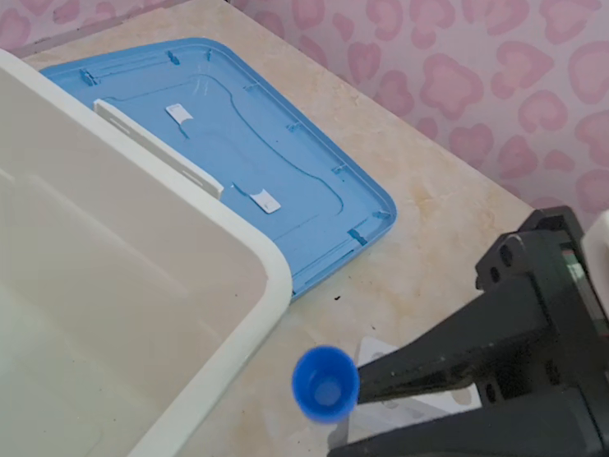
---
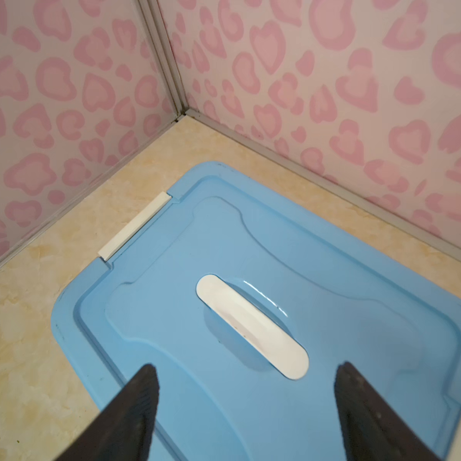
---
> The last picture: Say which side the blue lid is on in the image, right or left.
right
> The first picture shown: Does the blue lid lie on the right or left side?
left
